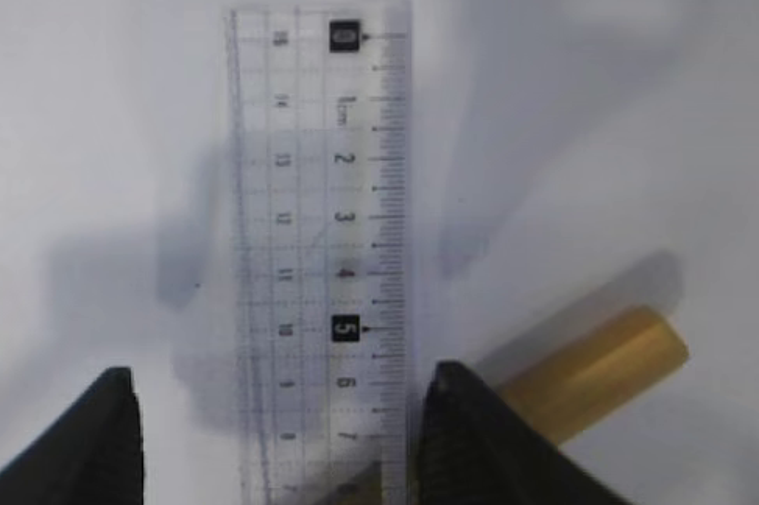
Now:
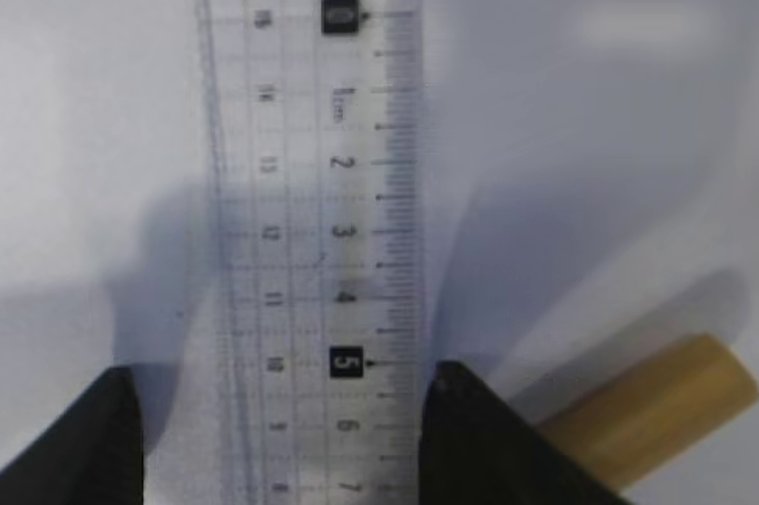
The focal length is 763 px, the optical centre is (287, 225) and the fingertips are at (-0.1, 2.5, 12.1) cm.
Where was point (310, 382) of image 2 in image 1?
[315, 345]
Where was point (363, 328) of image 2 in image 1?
[360, 299]
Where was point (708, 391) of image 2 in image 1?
[646, 355]
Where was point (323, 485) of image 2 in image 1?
[324, 434]
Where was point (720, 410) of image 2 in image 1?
[655, 371]
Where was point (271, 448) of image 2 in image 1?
[281, 402]
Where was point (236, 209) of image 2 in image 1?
[254, 198]
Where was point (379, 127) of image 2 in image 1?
[375, 129]
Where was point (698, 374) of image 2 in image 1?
[637, 338]
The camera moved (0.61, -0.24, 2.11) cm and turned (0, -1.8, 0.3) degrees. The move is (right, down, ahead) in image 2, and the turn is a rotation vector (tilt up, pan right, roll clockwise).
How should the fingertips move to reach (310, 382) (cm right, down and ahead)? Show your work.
In image 1: (315, 345)
Lens distortion: small
Without the rotation = (315, 345) rotated by (0, 1.8, -0.3) degrees = (340, 345)
Parallax in y = 345 - 382 = -37 px
Pixels from centre = 345 - 225 = 120 px
Depth = (focal length * move down - pixels from centre * move ahead) / parallax = (763 * (-0.24) - 120 * 2.11) / (-37) = (-183.12 - 253.2) / (-37) = -436.32 / (-37) = 11.8 cm
Right of the camera = (x - centre x) * depth / focal length = (310 - 287) * 11.8 / 763 = 0.4 cm
Down from the camera = (y - centre y) * depth / focal length = (382 - 225) * 11.8 / 763 = 2.4 cm
Offset = (right, down, depth) - fingertips = (0.4, 2.4, 11.8) - (-0.1, 2.5, 12.1) = (0.5, -0.1, -0.3) cm
Between the fingers? yes
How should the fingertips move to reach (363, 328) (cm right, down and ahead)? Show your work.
In image 1: (360, 299)
Lens distortion: small
Without the rotation = (360, 299) rotated by (0, 1.8, -0.3) degrees = (385, 299)
Parallax in y = 299 - 328 = -29 px
Pixels from centre = 299 - 225 = 74 px
Depth = (focal length * move down - pixels from centre * move ahead) / parallax = (763 * (-0.24) - 74 * 2.11) / (-29) = (-183.12 - 156.14) / (-29) = -339.26 / (-29) = 11.7 cm
Right of the camera = (x - centre x) * depth / focal length = (363 - 287) * 11.7 / 763 = 1.2 cm
Down from the camera = (y - centre y) * depth / focal length = (328 - 225) * 11.7 / 763 = 1.6 cm
Offset = (right, down, depth) - fingertips = (1.2, 1.6, 11.7) - (-0.1, 2.5, 12.1) = (1.3, -0.9, -0.4) cm
Between the fingers? maybe
